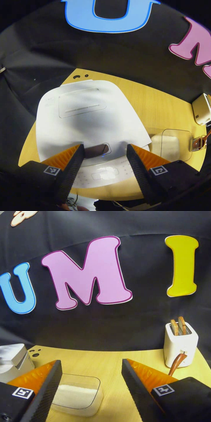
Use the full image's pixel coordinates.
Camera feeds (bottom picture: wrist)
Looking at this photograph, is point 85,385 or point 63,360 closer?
point 85,385

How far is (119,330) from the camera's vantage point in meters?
0.598

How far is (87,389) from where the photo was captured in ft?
1.278

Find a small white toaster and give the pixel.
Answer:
[180,344]

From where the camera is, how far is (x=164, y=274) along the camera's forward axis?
428 millimetres

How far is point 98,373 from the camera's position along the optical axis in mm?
511

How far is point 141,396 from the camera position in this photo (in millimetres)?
77

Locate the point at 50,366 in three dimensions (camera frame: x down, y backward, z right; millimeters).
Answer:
(67, -121, -60)

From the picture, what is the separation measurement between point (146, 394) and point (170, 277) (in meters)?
0.491

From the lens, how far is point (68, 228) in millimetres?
377

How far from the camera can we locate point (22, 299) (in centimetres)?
56.8

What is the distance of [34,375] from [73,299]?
1.504 ft

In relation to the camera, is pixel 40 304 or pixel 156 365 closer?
pixel 156 365

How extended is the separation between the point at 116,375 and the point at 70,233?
71.7 centimetres

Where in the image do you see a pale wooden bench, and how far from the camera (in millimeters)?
(104, 363), 593 millimeters

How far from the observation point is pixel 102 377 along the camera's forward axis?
482mm

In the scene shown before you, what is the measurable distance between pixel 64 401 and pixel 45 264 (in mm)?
647

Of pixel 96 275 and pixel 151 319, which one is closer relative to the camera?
pixel 96 275

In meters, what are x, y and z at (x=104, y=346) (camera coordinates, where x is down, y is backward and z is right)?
(0.189, -0.675, 0.001)
